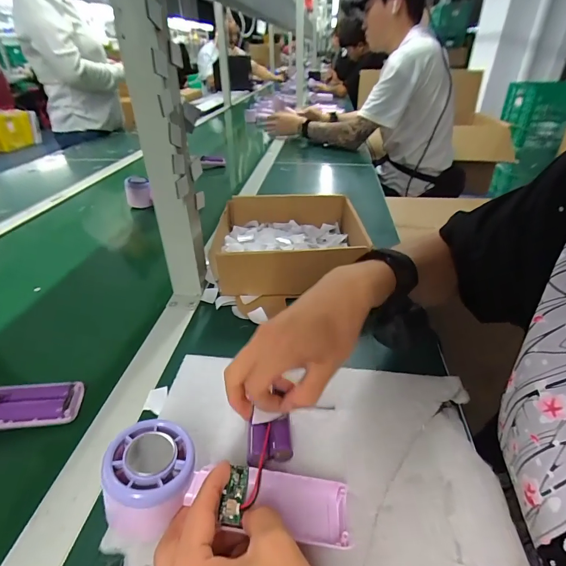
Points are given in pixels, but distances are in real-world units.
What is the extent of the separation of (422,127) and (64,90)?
1.251m

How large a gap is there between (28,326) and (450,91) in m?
1.408

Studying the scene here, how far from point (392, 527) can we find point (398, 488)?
0.029 meters

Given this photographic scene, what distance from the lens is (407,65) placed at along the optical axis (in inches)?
44.77

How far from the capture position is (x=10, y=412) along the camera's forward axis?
317 mm

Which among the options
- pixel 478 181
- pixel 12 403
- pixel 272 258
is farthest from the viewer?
pixel 478 181

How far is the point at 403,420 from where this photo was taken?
0.319 m

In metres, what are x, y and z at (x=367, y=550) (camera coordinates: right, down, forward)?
(0.056, 0.176, 0.234)

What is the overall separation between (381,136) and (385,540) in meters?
1.438

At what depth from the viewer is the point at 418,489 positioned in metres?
0.267

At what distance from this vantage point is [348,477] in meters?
0.275

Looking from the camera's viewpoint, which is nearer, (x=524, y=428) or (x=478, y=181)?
(x=524, y=428)

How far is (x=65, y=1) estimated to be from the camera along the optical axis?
45.10 inches

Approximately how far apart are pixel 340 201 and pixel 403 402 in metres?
0.385

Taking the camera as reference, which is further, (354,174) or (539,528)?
(354,174)

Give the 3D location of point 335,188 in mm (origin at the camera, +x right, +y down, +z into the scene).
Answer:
(141, -253, 954)

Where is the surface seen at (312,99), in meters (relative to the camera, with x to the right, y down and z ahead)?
(0.184, -1.160, 2.245)

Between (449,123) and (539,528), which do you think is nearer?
(539,528)

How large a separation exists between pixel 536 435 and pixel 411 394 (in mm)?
124

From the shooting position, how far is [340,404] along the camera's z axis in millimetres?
333

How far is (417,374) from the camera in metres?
0.367

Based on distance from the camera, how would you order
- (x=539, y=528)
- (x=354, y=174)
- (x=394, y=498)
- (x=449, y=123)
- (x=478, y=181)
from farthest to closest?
(x=478, y=181) → (x=449, y=123) → (x=354, y=174) → (x=394, y=498) → (x=539, y=528)

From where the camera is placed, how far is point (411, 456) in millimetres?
289
